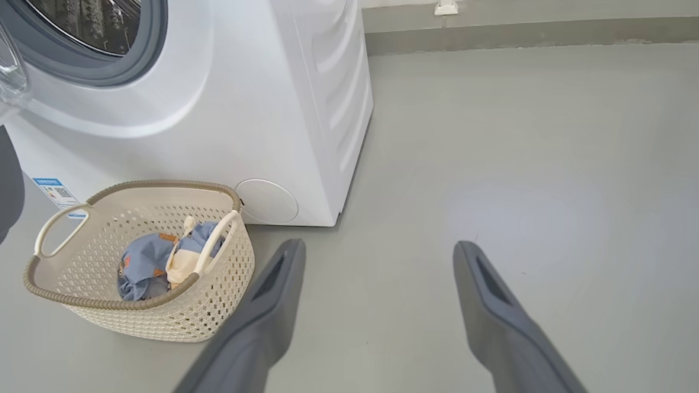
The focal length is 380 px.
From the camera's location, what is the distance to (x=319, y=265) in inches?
23.94

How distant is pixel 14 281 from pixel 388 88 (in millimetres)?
894

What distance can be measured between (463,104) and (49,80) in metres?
0.78

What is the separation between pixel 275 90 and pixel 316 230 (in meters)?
0.27

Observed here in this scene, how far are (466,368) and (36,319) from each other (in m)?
0.68

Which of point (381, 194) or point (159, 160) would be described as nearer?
point (159, 160)

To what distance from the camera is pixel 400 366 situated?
46.8cm

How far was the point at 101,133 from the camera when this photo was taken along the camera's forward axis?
596mm

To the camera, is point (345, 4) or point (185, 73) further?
point (345, 4)

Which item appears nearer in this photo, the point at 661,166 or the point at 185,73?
the point at 185,73

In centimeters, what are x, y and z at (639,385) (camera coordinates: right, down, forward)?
(32.0, 21.0, 40.0)

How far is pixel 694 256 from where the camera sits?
49.7 centimetres

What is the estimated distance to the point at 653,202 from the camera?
57.7cm

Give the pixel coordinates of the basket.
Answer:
(108, 301)

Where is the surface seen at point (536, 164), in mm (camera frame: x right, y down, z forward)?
(350, -59, 693)

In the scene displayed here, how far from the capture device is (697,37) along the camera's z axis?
921 millimetres

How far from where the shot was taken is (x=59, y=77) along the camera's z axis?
554mm

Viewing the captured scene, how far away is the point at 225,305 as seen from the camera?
54.6 cm
